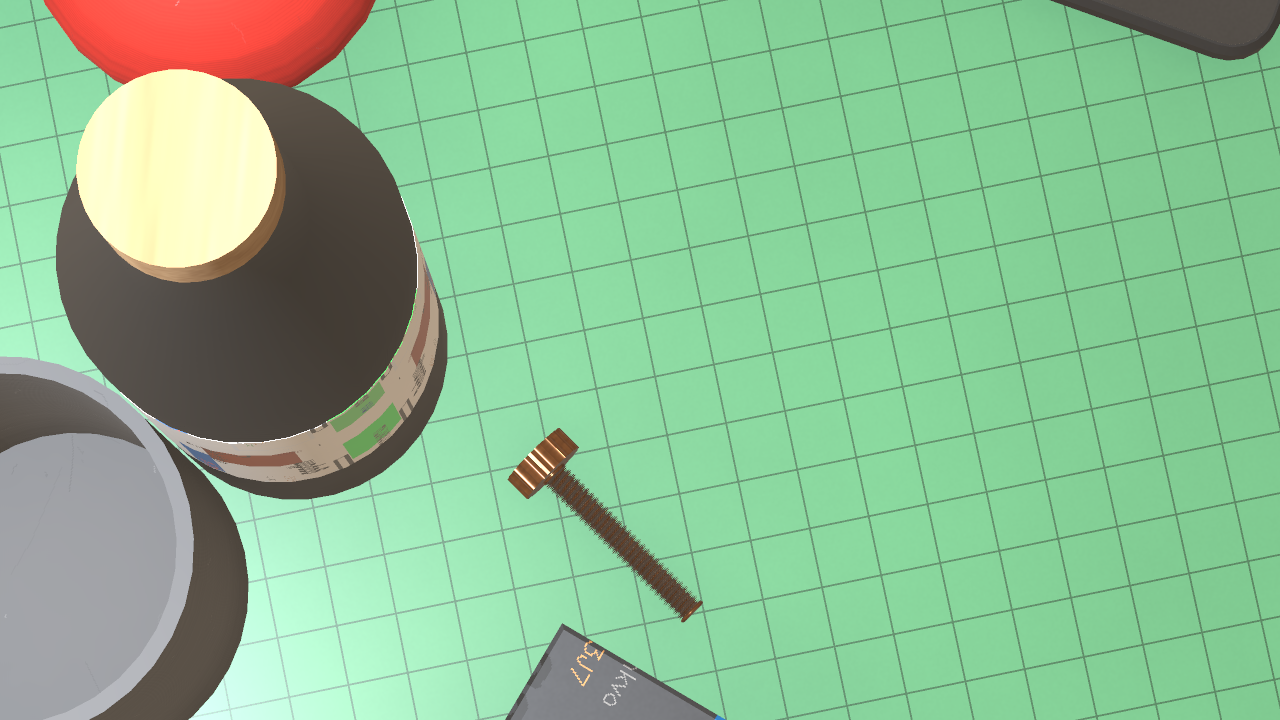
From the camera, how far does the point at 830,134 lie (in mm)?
946

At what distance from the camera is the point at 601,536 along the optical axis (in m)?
0.928

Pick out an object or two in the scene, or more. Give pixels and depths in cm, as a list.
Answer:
- bottle (251, 282): 74.5 cm

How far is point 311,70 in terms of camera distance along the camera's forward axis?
915 millimetres

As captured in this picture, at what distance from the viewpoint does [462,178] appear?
94.5 centimetres

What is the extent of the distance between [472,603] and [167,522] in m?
0.062

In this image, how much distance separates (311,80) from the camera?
0.948 m

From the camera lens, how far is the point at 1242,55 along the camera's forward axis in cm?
94.1

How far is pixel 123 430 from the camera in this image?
0.901m

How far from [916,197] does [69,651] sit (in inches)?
7.45

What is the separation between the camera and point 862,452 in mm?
938

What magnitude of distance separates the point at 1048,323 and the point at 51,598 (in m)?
0.203

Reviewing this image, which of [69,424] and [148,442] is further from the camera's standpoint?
[69,424]

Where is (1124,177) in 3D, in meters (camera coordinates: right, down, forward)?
(0.096, -0.036, 0.944)

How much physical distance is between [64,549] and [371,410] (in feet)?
0.363

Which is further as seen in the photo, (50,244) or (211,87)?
(50,244)

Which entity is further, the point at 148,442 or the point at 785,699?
the point at 785,699

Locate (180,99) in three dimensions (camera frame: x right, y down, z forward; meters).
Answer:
(-0.069, -0.039, 0.713)
